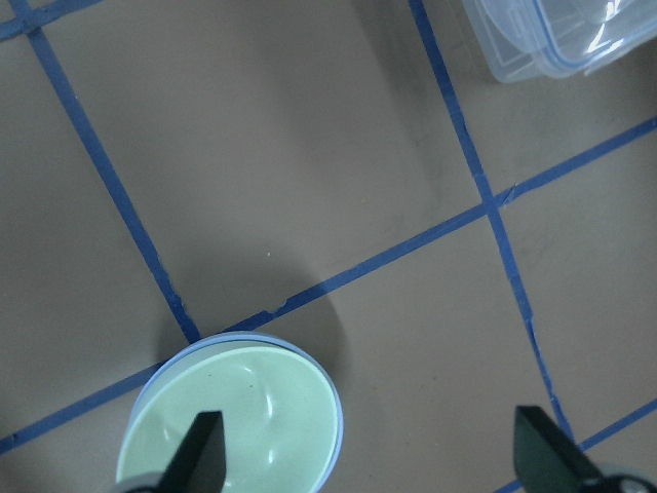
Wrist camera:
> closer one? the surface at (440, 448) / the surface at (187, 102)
The surface at (187, 102).
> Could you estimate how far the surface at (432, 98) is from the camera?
35.6 cm.
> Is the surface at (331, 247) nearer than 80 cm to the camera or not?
Yes.
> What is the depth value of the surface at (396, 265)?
37.0 cm.
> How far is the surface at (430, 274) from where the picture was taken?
37.7 cm.
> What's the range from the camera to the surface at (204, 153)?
33.0 cm.
